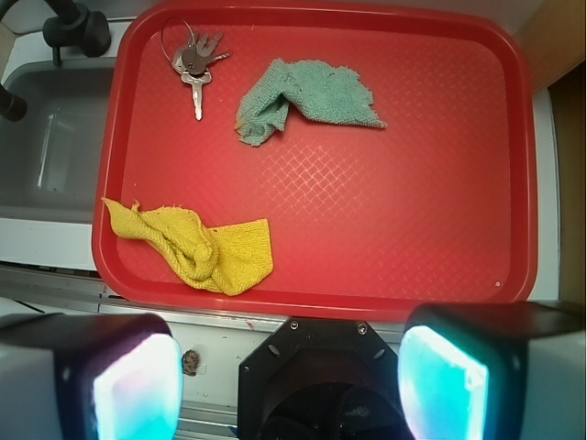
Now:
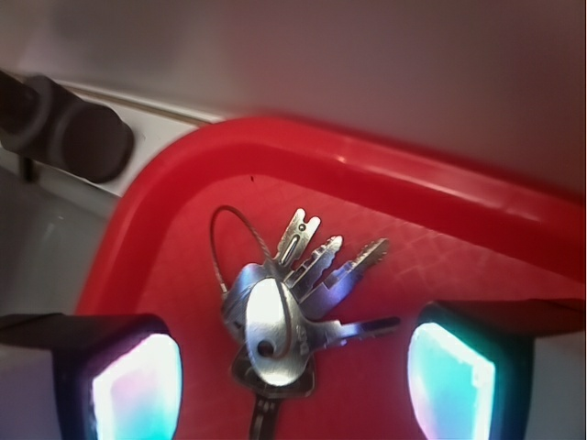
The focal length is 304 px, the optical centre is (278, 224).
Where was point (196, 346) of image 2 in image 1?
[152, 95]
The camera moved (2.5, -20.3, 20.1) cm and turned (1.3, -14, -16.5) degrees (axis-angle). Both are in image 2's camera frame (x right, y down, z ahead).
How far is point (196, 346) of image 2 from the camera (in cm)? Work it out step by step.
In image 1: (152, 95)
Lens distortion: small
With the camera's turn undone = (152, 95) rotated by (-1.3, 14, 16.5) degrees = (270, 91)
Shift in y = 91 - 346 = -255 px
Pixels from centre = 91 - 224 = -133 px
Depth = (focal length × move down - pixels from centre × move ahead) / shift = (304 × (-20.3) - (-133) × 20.1) / (-255) = (-6171.2 - (-2673.3)) / (-255) = -3497.9 / (-255) = 13.7 cm
